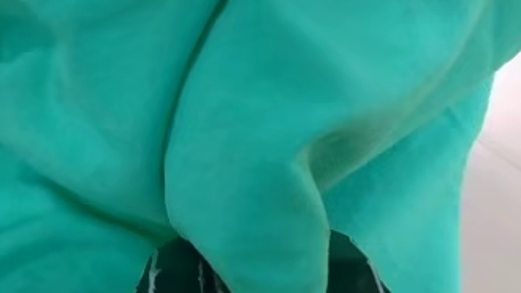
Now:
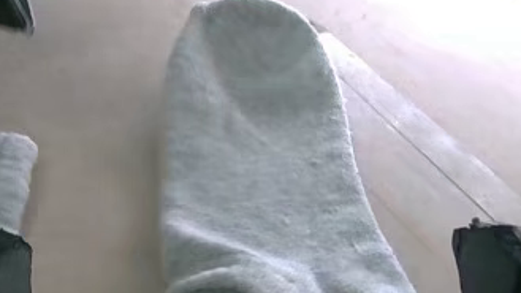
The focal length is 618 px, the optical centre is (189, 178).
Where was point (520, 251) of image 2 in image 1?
on the gripper
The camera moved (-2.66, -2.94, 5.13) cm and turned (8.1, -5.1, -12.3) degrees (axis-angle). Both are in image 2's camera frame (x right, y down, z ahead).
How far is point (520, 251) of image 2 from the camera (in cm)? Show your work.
Same point in image 1: it moves with the camera, so can't triangulate
Estimated depth ≈ 8.3 cm
